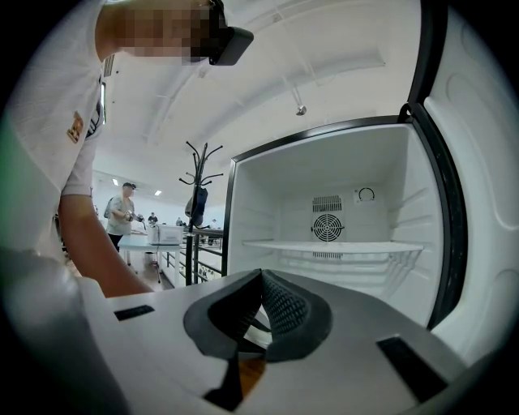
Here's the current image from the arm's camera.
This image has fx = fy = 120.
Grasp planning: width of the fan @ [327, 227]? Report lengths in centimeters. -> 9.1 centimeters.
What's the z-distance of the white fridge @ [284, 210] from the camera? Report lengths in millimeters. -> 472 millimeters.
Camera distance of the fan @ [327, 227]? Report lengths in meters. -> 0.371 meters.
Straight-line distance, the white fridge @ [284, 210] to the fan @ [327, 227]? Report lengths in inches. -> 6.7 inches.
